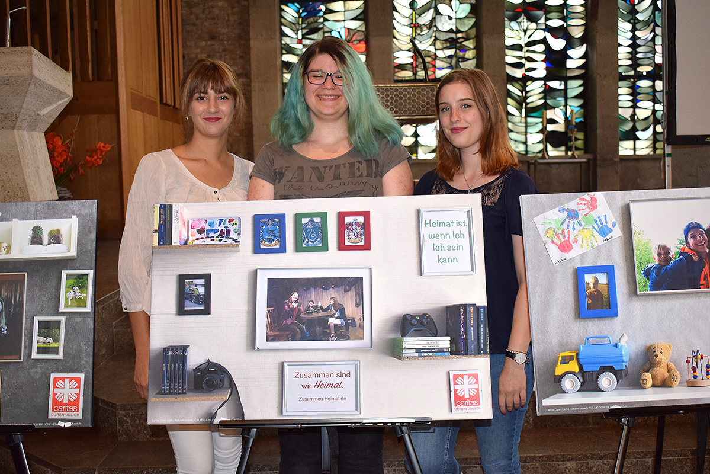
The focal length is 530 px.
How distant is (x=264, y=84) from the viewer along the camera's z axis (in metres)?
8.03

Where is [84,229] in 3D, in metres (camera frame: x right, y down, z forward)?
(-0.78, -0.02, 1.53)

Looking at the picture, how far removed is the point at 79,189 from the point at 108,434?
3635 mm

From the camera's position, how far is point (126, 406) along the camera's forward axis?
2.54 meters

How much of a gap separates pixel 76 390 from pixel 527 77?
334 inches

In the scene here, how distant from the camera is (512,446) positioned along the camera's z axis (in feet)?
5.07

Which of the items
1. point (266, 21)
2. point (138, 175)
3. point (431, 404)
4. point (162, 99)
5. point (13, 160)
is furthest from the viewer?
point (266, 21)

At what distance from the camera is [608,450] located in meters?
2.38

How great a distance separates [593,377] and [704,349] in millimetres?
320

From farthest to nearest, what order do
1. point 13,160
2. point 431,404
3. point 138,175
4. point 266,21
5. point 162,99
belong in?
point 266,21 > point 162,99 > point 13,160 > point 138,175 > point 431,404

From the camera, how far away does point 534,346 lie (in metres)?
1.44

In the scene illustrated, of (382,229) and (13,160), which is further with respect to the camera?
(13,160)

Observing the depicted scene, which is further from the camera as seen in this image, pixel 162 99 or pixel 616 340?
pixel 162 99

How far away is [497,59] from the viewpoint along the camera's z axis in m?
8.05

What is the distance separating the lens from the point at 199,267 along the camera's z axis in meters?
1.45

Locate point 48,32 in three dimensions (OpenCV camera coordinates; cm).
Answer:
(-268, -178, 466)

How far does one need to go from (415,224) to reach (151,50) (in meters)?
6.05

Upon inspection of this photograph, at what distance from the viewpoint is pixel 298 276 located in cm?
143

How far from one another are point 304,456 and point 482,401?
537mm

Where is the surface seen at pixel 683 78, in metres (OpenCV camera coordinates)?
(1.63, -0.79, 2.66)

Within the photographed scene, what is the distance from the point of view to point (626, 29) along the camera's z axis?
840cm

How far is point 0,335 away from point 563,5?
359 inches

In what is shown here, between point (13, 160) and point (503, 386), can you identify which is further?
point (13, 160)
